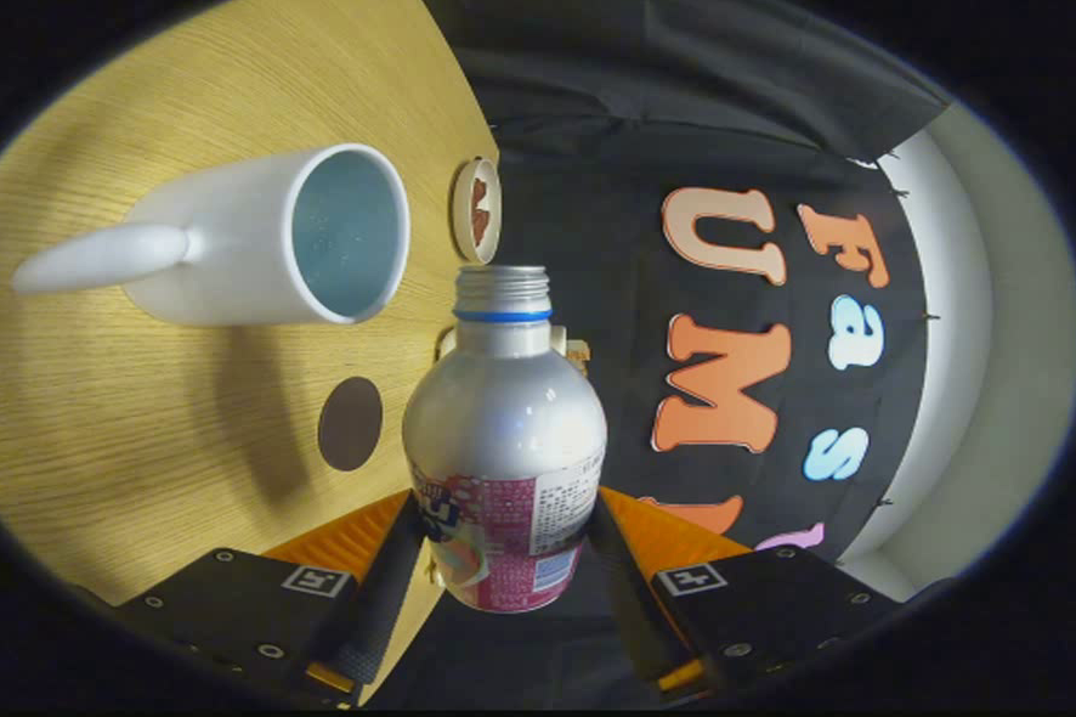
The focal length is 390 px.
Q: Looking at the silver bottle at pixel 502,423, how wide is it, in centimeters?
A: 6.4 cm.
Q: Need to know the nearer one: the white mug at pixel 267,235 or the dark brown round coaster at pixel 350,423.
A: The white mug.
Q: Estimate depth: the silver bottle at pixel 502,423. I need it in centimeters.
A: 10.4 cm.
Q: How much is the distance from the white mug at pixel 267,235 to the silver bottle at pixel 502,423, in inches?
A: 3.5 in.
